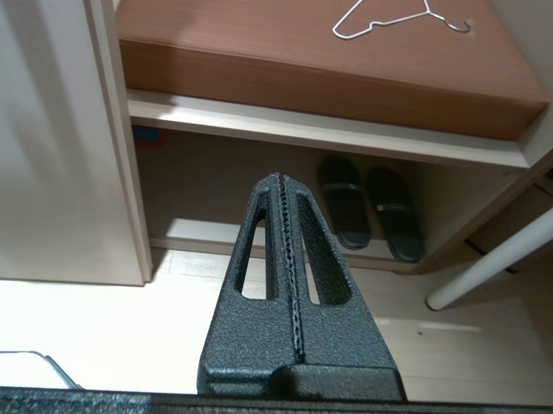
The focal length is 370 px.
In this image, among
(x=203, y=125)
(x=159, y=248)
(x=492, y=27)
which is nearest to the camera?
(x=203, y=125)

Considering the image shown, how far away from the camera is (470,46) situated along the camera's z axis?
64.7 centimetres

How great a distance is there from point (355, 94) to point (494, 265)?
0.449 meters

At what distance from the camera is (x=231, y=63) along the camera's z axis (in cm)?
53.1

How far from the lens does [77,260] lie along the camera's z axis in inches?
27.61

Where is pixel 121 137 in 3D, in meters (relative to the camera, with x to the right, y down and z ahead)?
(-0.200, -0.089, 0.457)

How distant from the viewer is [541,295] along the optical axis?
1.057m

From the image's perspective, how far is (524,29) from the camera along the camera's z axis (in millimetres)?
686

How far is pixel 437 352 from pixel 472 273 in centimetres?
23.2

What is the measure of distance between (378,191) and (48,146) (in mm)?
775

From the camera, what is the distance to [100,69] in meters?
0.371

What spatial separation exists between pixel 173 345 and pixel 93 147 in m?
0.489

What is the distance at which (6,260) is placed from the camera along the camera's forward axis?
0.684 m

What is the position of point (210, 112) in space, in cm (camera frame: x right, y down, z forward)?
(-10.5, -14.6, 56.7)

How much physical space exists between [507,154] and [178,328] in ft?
2.342

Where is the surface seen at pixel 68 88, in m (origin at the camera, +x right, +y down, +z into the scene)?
(-0.228, -0.129, 0.381)

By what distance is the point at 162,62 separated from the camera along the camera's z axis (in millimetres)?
523

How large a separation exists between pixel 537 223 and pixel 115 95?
68.1 centimetres

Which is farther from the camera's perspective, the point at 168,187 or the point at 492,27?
the point at 168,187

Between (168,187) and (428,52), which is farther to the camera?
(168,187)

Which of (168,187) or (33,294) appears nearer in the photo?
(33,294)

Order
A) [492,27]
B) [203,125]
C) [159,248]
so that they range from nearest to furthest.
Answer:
[203,125] → [492,27] → [159,248]

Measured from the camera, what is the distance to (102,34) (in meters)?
0.347
